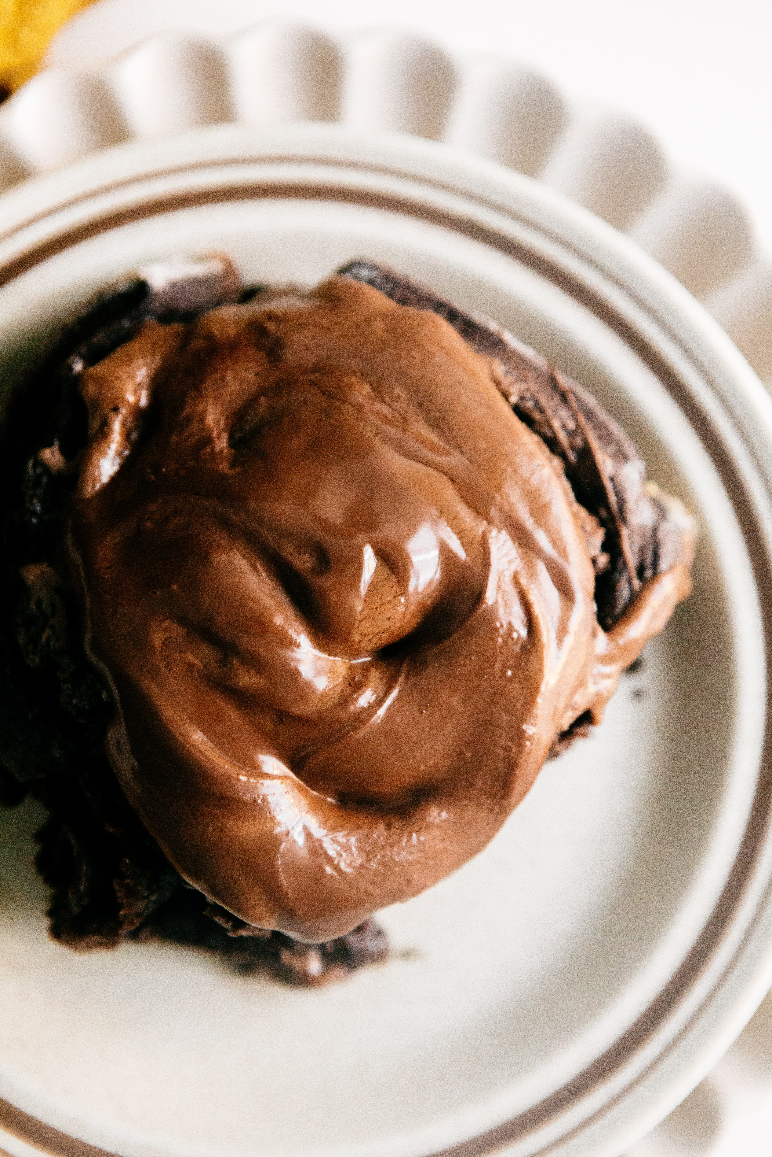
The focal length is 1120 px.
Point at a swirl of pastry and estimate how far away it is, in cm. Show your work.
Pixel: (328, 601)
Opposite edges: (277, 295), (383, 906)
Size in pixels = √((383 − 277)² + (906 − 295)²) = 620 px
Actual size ≈ 9.0 cm
Depth = focal length × actual size / size in pixels = 1120 × 9.0 / 620 = 16.3 cm
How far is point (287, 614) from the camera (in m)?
0.159
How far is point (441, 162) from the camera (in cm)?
21.6
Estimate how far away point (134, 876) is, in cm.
18.2
